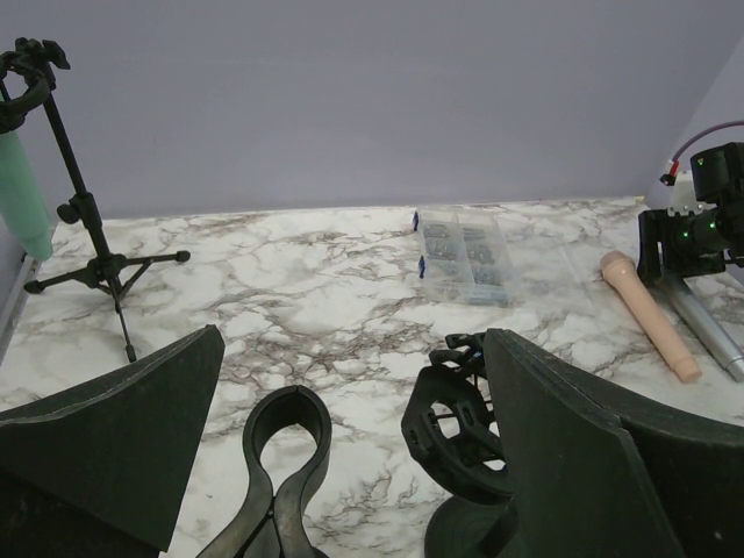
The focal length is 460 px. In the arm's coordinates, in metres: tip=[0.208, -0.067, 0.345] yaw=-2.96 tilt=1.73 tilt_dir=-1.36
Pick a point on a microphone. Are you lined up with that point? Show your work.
Microphone: at (24, 214)
Going straight down, the gripper lands: below the image
Error right in the image ≈ -0.285 m
Error up in the image ≈ 0.232 m
Image right, in the arm's axes = (cos(yaw), sin(yaw)) = (cos(-2.96), sin(-2.96)) = (-0.984, -0.181)
Image up, in the arm's axes = (-sin(yaw), cos(yaw)) = (0.181, -0.984)
Move = error right × image right + error up × image up = -0.285 × (-0.984, -0.181) + 0.232 × (0.181, -0.984) = (0.322, -0.177) m
Target = tip + move = (0.208, -0.067) + (0.322, -0.177) = (0.530, -0.244) m
Distance to move = √(0.322² + (-0.177)²) = 0.367 m
Lined up (within 0.02 m)? 0.367 ≥ 0.02, so no
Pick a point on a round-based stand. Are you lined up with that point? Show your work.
Round-based stand: at (460, 522)
Going straight down, the gripper lands: below the image
Error right in the image ≈ 0.123 m
Error up in the image ≈ 0.074 m
Image right, in the arm's axes = (cos(yaw), sin(yaw)) = (cos(-2.96), sin(-2.96)) = (-0.984, -0.181)
Image up, in the arm's axes = (-sin(yaw), cos(yaw)) = (0.181, -0.984)
Move = error right × image right + error up × image up = 0.123 × (-0.984, -0.181) + 0.074 × (0.181, -0.984) = (-0.108, -0.095) m
Target = tip + move = (0.208, -0.067) + (-0.108, -0.095) = (0.100, -0.162) m
Distance to move = √((-0.108)² + (-0.095)²) = 0.144 m
Lined up (within 0.02 m)? 0.144 ≥ 0.02, so no
